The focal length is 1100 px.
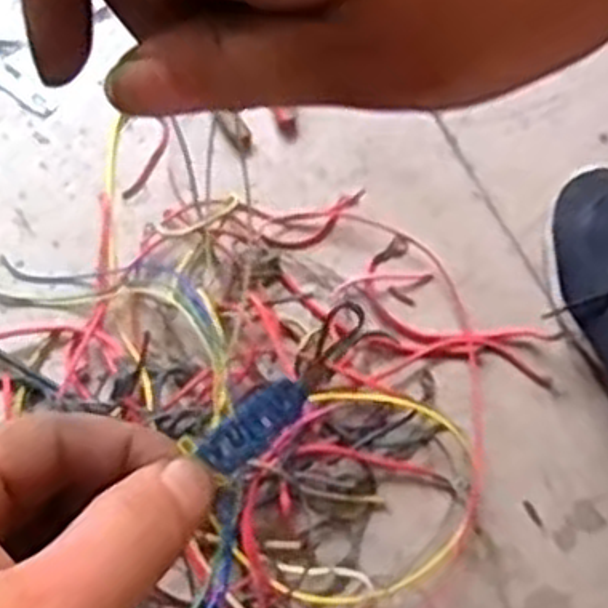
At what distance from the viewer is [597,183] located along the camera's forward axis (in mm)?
709

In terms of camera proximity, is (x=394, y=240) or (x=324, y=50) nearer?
(x=324, y=50)

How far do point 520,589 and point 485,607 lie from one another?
0.024 metres

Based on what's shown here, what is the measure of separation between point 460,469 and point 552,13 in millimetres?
489

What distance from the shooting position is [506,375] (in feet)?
2.288

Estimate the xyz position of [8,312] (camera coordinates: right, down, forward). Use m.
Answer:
(-0.188, 0.006, 0.684)

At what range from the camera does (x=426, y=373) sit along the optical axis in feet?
2.275

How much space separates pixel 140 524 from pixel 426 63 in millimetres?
111

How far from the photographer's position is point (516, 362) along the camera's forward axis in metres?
0.700

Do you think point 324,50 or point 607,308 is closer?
point 324,50

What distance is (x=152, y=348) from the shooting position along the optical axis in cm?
67.9

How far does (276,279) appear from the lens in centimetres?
70.1

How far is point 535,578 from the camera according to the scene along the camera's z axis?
0.667 meters

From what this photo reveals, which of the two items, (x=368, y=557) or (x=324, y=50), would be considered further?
(x=368, y=557)

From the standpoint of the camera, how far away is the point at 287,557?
0.653 meters

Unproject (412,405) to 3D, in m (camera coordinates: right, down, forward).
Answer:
(0.064, 0.062, 0.673)

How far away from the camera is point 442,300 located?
0.705m

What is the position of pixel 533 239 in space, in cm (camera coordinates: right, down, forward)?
(14.5, -4.1, 71.8)

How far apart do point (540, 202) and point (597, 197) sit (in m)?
0.038

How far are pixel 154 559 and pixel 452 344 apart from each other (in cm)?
48.2

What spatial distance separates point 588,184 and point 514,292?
0.266 feet
